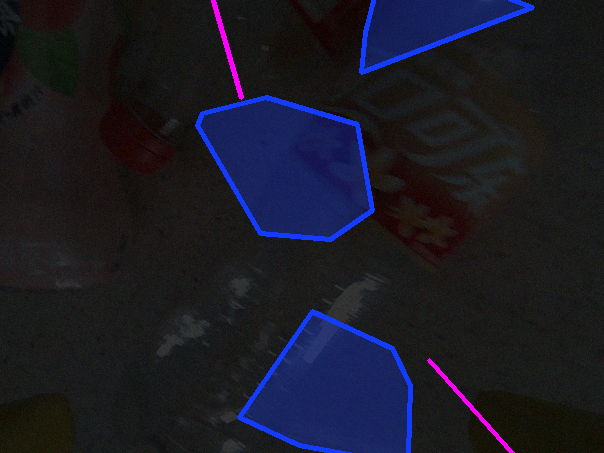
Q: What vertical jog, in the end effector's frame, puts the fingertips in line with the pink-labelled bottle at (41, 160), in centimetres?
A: Up 3.6 cm
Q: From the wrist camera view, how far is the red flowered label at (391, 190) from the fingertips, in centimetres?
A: Roughly 6.2 cm
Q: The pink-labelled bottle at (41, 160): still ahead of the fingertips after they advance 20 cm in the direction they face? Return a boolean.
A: False
